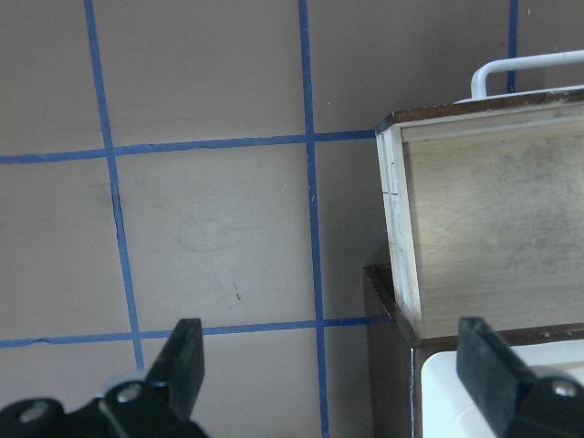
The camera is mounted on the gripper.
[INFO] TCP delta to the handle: Right 137 millimeters, up 111 millimeters, forward 233 millimeters
